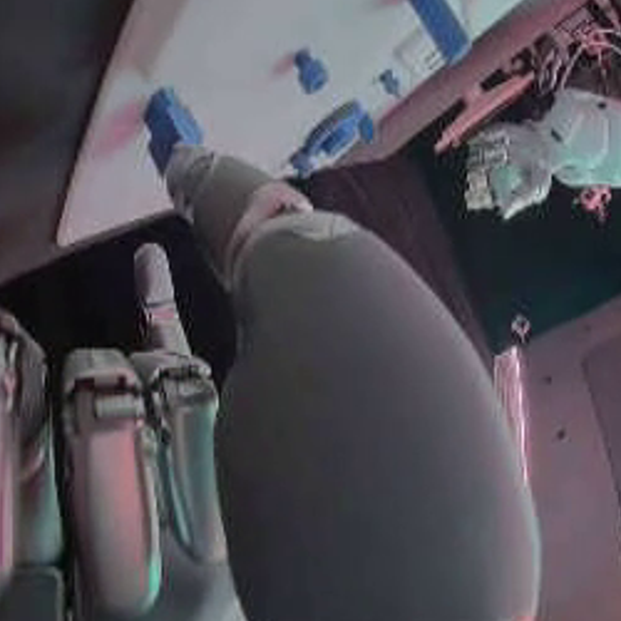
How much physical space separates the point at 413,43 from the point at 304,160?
13.5 centimetres

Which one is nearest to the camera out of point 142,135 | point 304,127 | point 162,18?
point 162,18

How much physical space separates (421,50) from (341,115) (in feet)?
0.276

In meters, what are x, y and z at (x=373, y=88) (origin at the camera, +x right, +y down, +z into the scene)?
(0.065, -0.168, 0.293)

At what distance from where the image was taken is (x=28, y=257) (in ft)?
0.489

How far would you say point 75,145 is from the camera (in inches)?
4.47

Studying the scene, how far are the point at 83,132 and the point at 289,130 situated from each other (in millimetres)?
171

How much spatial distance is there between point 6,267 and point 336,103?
263mm

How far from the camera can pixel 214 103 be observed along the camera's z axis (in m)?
0.141

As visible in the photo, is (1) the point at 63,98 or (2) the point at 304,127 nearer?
(1) the point at 63,98

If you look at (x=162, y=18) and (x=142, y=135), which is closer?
(x=162, y=18)

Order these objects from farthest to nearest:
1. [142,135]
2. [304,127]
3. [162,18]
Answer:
[304,127] > [142,135] > [162,18]

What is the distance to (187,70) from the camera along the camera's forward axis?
10.5 centimetres

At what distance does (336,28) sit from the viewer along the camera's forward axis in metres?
0.142

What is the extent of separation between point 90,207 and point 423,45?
26.6cm

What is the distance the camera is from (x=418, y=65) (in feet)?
0.922

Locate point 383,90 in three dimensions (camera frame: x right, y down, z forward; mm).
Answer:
(81, -179, 316)

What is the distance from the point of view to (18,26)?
57 millimetres

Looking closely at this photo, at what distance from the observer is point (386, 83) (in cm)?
27.5

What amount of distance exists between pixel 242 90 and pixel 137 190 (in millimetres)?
80

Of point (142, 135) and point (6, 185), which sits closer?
point (6, 185)

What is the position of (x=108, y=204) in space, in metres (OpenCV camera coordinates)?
(-0.114, -0.050, 0.164)

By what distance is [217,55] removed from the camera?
109 millimetres
